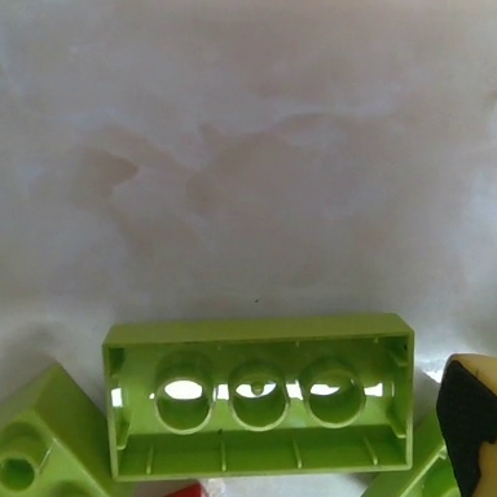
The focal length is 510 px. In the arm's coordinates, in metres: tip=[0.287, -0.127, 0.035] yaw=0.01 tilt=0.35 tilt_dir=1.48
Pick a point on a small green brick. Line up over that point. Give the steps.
Small green brick: at (291, 394)
Spot straight below the gripper: (211, 344)
Gap right in the image ≈ 0.018 m
Gap up in the image ≈ -0.012 m
Image right, in the arm's axes = (cos(yaw), sin(yaw)) = (cos(0.01), sin(0.01)) = (1.000, 0.010)
Image up, in the arm's axes = (-sin(yaw), cos(yaw)) = (-0.010, 1.000)
Move = gap right × image right + gap up × image up = 0.018 × (1.000, 0.010) + (-0.012) × (-0.010, 1.000) = (0.018, -0.012) m
Goal = tip + move = (0.287, -0.127) + (0.018, -0.012) = (0.305, -0.139) m
Distance to move = √(0.018² + (-0.012)²) = 0.022 m
Lined up before moving (within 0.02 m)? 0.022 ≥ 0.02, so no
